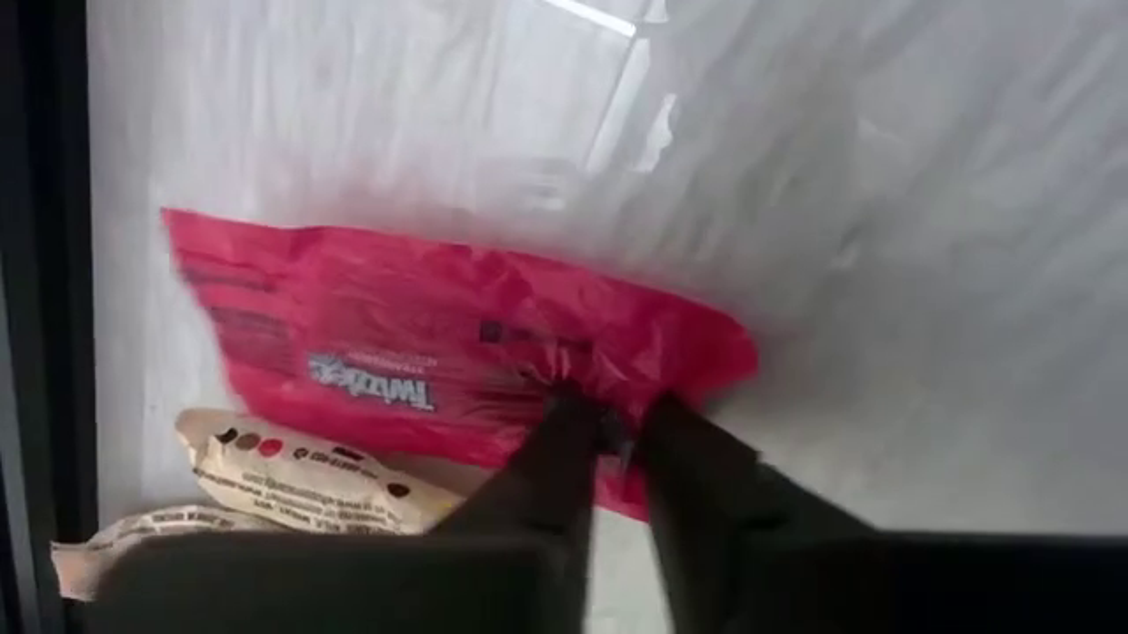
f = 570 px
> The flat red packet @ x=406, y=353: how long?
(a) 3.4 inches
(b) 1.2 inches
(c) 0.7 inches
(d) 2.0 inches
(a)
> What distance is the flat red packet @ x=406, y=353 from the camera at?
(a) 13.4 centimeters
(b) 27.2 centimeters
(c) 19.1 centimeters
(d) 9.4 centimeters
(d)
